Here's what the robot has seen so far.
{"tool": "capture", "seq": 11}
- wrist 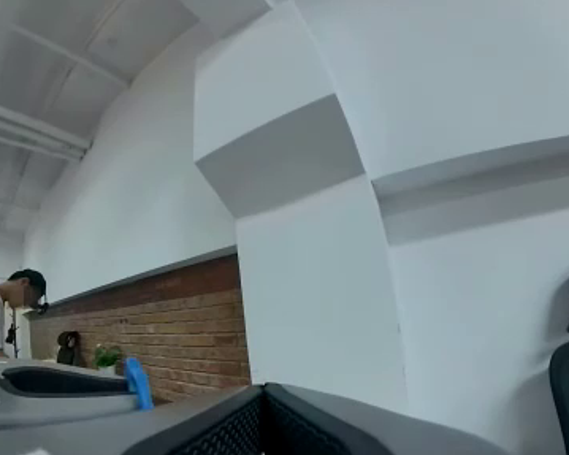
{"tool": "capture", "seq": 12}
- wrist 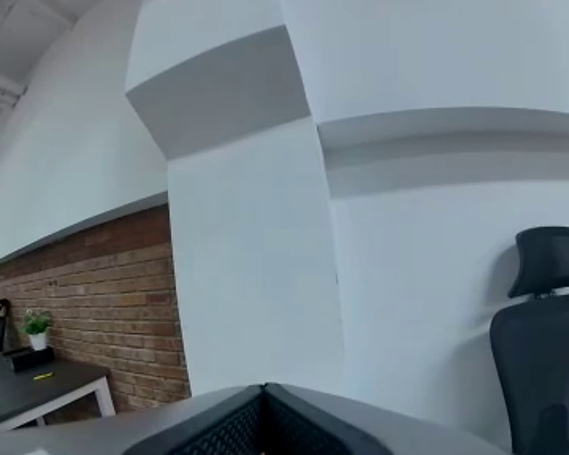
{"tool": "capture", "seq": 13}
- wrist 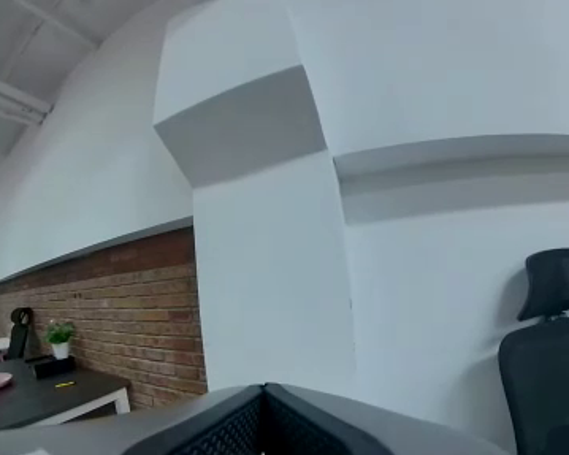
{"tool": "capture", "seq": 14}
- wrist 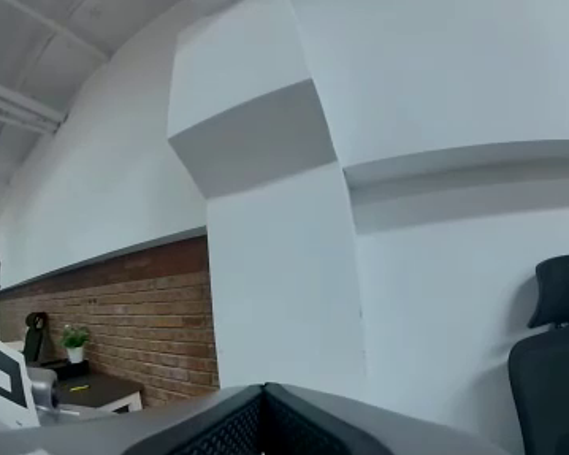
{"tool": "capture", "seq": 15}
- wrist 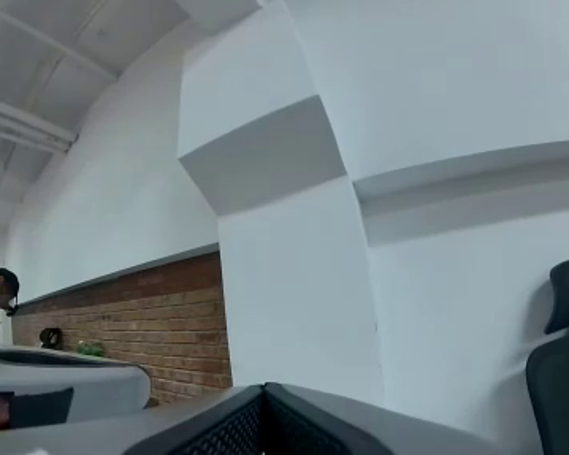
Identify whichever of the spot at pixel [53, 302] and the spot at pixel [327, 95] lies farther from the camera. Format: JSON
{"estimate": "spot at pixel [53, 302]"}
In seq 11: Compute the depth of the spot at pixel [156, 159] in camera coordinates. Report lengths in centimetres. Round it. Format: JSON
{"estimate_cm": 116}
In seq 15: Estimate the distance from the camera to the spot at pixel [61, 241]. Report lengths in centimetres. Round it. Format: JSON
{"estimate_cm": 144}
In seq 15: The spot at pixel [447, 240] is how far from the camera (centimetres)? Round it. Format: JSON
{"estimate_cm": 63}
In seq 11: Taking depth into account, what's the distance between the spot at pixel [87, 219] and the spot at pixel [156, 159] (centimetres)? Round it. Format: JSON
{"estimate_cm": 94}
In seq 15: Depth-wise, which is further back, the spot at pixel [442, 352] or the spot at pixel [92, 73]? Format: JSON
{"estimate": "spot at pixel [92, 73]"}
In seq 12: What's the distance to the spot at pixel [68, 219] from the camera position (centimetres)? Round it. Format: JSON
{"estimate_cm": 81}
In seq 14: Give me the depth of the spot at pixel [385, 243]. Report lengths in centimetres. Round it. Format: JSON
{"estimate_cm": 69}
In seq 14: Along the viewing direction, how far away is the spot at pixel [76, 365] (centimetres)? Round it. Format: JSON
{"estimate_cm": 98}
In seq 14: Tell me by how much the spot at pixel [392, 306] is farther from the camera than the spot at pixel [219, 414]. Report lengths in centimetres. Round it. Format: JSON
{"estimate_cm": 58}
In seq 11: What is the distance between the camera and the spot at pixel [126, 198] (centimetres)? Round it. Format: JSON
{"estimate_cm": 124}
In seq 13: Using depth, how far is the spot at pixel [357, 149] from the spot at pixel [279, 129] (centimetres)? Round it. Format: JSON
{"estimate_cm": 20}
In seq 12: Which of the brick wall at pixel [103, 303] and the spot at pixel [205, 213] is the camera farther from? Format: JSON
{"estimate": "brick wall at pixel [103, 303]"}
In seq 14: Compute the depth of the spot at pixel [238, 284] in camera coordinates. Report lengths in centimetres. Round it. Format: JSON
{"estimate_cm": 63}
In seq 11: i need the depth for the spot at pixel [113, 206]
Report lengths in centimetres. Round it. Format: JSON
{"estimate_cm": 131}
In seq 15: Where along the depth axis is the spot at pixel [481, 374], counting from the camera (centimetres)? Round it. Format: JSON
{"estimate_cm": 49}
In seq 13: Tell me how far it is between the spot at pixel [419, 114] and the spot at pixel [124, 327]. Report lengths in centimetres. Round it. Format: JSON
{"estimate_cm": 141}
